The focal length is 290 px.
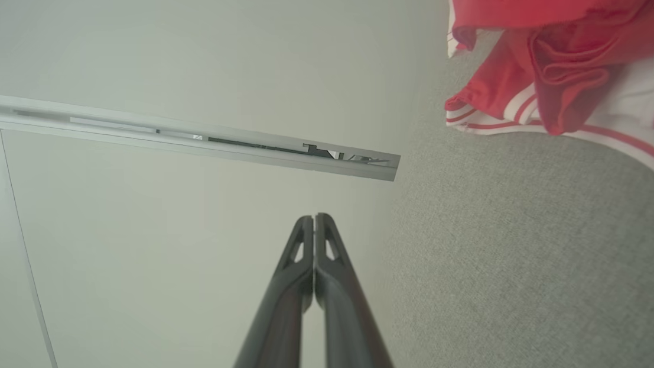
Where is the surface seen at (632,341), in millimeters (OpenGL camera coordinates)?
(126, -64, -115)

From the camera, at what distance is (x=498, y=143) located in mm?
224

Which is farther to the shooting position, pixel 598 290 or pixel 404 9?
pixel 404 9

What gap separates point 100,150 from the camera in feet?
2.22

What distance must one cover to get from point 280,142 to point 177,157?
258 millimetres

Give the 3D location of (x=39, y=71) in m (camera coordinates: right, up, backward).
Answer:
(-0.643, 0.254, -0.606)

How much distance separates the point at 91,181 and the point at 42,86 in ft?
0.78

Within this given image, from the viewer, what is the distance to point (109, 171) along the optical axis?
69.7 cm

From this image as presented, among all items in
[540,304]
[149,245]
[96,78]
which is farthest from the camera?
[149,245]

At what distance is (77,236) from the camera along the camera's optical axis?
0.74m

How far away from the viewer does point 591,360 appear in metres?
0.13

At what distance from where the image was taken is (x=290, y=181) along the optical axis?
0.75m

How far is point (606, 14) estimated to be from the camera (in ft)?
0.39

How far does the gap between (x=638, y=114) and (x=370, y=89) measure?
23.17 inches

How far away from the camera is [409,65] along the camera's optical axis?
675 mm

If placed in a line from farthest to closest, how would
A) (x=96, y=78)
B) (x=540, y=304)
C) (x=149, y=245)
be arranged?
(x=149, y=245)
(x=96, y=78)
(x=540, y=304)

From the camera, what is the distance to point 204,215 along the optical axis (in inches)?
29.87

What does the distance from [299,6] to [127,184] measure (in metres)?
0.59

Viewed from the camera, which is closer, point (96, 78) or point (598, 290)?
point (598, 290)

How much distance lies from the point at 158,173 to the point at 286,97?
1.221ft

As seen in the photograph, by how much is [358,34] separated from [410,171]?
1.374ft

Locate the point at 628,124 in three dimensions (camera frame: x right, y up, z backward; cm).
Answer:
(14.3, 2.8, -13.9)

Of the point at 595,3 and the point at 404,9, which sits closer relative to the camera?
the point at 595,3
